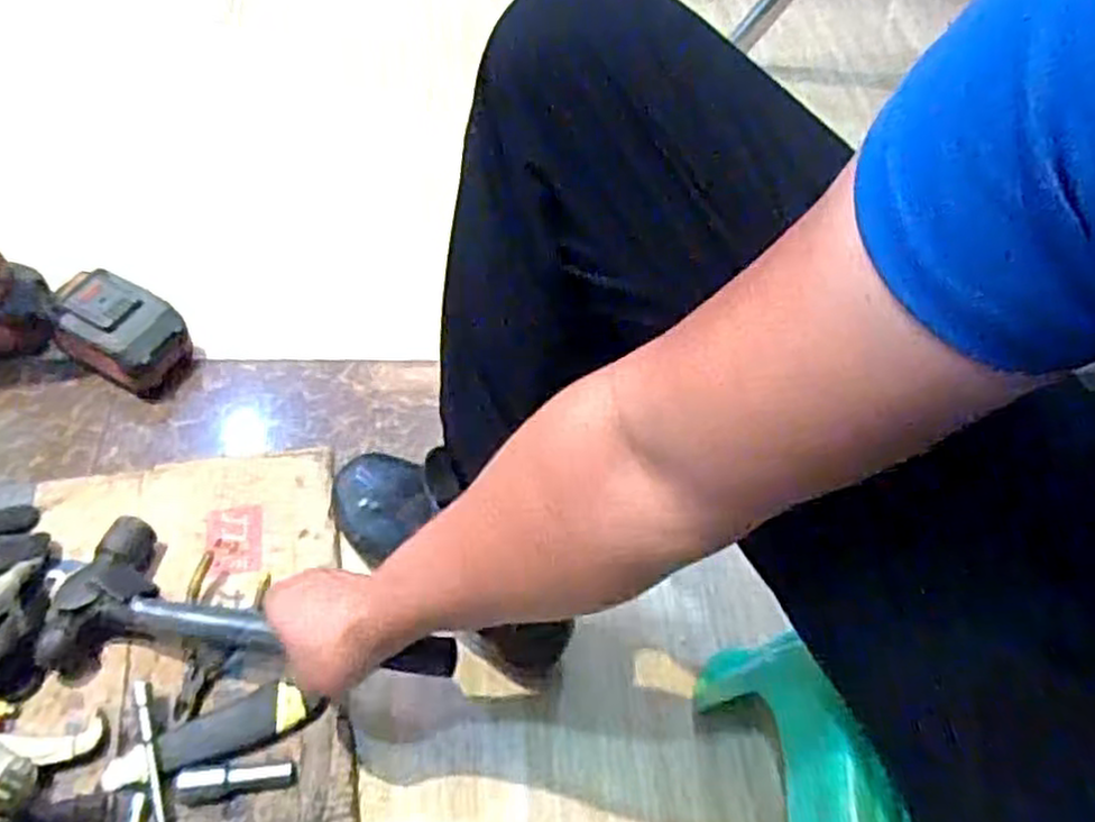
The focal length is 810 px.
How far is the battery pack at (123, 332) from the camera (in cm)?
78.3
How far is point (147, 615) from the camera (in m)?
0.59
